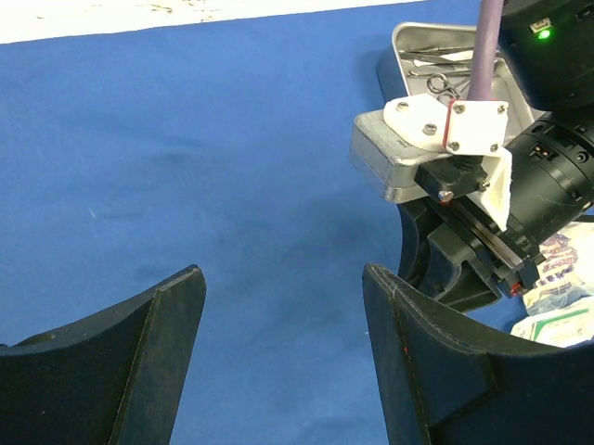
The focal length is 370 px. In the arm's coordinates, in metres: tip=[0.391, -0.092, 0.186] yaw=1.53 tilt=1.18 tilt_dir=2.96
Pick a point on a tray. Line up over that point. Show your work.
Tray: at (411, 36)
Where the gripper would land: (227, 302)
Offset right in the image ≈ 0.179 m
Offset up in the image ≈ 0.287 m
Image right, in the arm's axes = (cos(yaw), sin(yaw)) = (cos(1.53), sin(1.53)) = (0.041, 0.999)
Image up, in the arm's axes = (-sin(yaw), cos(yaw)) = (-0.999, 0.041)
Move = offset right × image right + offset up × image up = 0.179 × (0.041, 0.999) + 0.287 × (-0.999, 0.041) = (-0.279, 0.191) m
Goal = tip + move = (0.391, -0.092) + (-0.279, 0.191) = (0.112, 0.099) m
Length of the move = √((-0.279)² + 0.191²) = 0.338 m
Already lined up (within 0.02 m)? 0.338 ≥ 0.02, so no
